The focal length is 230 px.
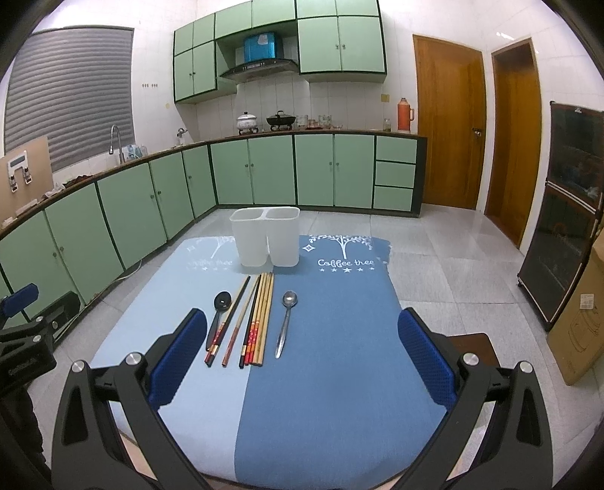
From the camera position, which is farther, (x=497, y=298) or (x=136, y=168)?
(x=136, y=168)

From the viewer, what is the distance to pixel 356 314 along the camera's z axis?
1.305 feet

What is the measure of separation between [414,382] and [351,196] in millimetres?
1978

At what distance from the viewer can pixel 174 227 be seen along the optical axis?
1808 millimetres

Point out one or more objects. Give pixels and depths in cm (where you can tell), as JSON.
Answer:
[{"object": "blue cloth", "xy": [332, 339], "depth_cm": 35.0}, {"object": "black spoon", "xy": [222, 300], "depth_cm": 42.3}, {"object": "dark cabinet", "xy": [566, 210]}, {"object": "metal spoon", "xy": [289, 298], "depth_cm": 43.2}, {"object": "white two-compartment holder", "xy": [266, 236], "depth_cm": 50.9}, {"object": "cardboard box", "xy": [581, 320]}]

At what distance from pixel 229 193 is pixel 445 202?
8.260 feet

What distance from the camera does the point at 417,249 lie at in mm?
1547

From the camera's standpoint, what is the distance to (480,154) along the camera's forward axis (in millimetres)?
1952

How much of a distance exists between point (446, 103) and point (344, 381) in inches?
109.52

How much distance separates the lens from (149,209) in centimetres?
149.6

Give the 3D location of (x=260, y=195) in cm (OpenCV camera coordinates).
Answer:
(-43.8, -52.9, 232.2)

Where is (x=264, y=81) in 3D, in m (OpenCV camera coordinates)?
(-0.444, -1.907, 2.160)

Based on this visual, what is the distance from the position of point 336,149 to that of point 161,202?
1565 millimetres

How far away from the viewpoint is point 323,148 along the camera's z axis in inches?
76.26

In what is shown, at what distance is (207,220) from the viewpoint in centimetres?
221.1

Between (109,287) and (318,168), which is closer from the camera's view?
(109,287)

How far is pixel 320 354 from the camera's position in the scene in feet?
1.070
